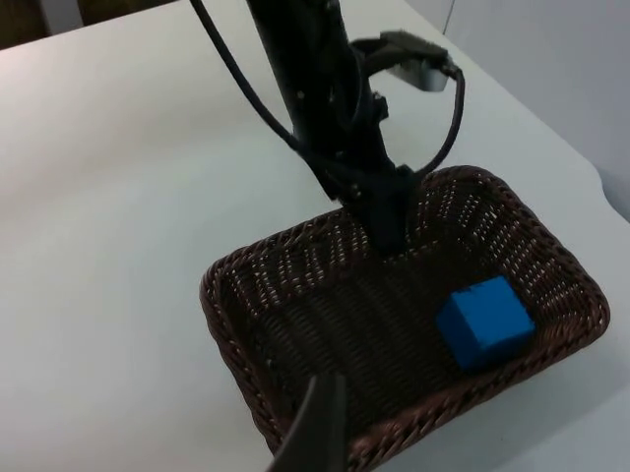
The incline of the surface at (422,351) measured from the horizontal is 0 deg.
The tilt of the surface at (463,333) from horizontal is 88 deg.
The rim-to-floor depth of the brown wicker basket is 0.058 m.
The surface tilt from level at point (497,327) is 4 deg.
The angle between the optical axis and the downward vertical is 37 deg.
